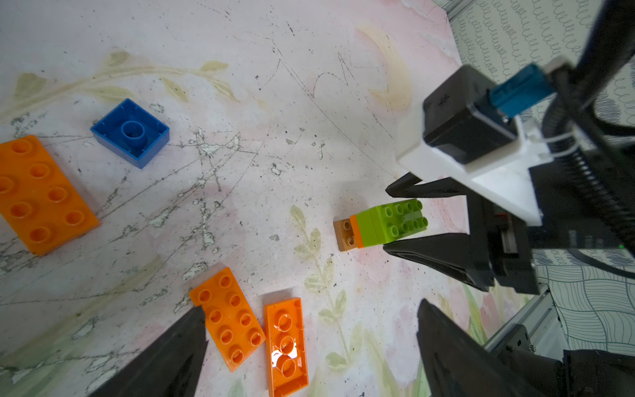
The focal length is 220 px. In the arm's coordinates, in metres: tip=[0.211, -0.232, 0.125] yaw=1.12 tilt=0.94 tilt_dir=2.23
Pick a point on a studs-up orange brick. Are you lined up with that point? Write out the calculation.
Studs-up orange brick: pixel (232, 324)
Where the gripper would land, going straight down: (246, 300)
Offset right in the image ≈ -0.009 m
Offset up in the image ≈ -0.016 m
Image right, in the arm's axes = (cos(yaw), sin(yaw)) = (cos(1.12), sin(1.12)) = (0.436, 0.900)
Image up, in the arm's axes = (-sin(yaw), cos(yaw)) = (-0.900, 0.436)
Move = offset right × image right + offset up × image up = -0.009 × (0.436, 0.900) + (-0.016) × (-0.900, 0.436) = (0.010, -0.015) m
New position = tip + move = (0.211, -0.232) + (0.010, -0.015) = (0.221, -0.247) m
Length of the move = √(0.010² + (-0.015)²) = 0.018 m
Lined up (within 0.02 m)? 0.018 < 0.02, so yes
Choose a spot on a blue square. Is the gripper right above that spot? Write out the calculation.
Blue square: pixel (129, 131)
Where the gripper would land, going straight down: (246, 300)
Offset right in the image ≈ -0.098 m
Offset up in the image ≈ 0.108 m
Image right, in the arm's axes = (cos(yaw), sin(yaw)) = (cos(1.12), sin(1.12)) = (0.436, 0.900)
Image up, in the arm's axes = (-sin(yaw), cos(yaw)) = (-0.900, 0.436)
Move = offset right × image right + offset up × image up = -0.098 × (0.436, 0.900) + 0.108 × (-0.900, 0.436) = (-0.140, -0.041) m
New position = tip + move = (0.211, -0.232) + (-0.140, -0.041) = (0.071, -0.273) m
Length of the move = √((-0.140)² + (-0.041)²) = 0.146 m
Lined up (within 0.02 m)? 0.146 ≥ 0.02, so no
